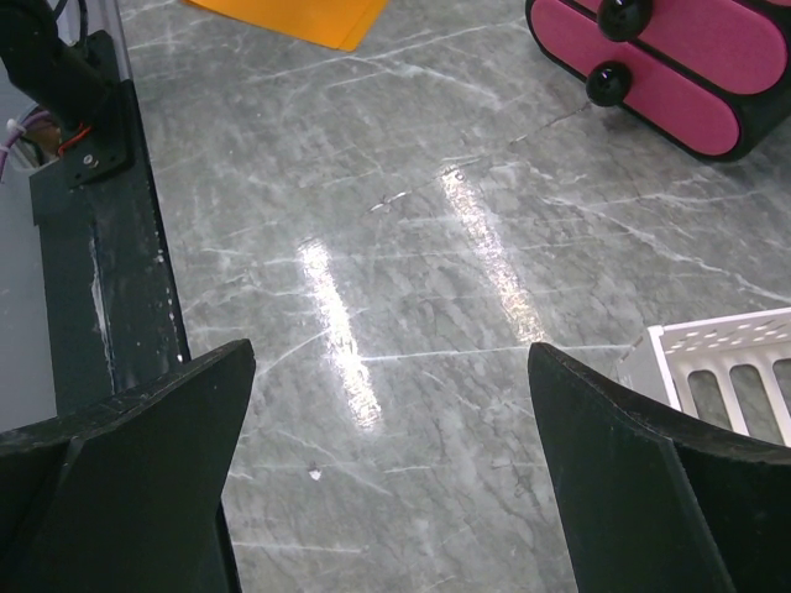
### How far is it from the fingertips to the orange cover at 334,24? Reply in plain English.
The orange cover at 334,24 is located 42.9 centimetres from the end effector's fingertips.

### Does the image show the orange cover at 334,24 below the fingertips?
No.

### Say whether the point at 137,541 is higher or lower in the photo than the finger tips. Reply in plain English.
The point at 137,541 is lower in the photo.

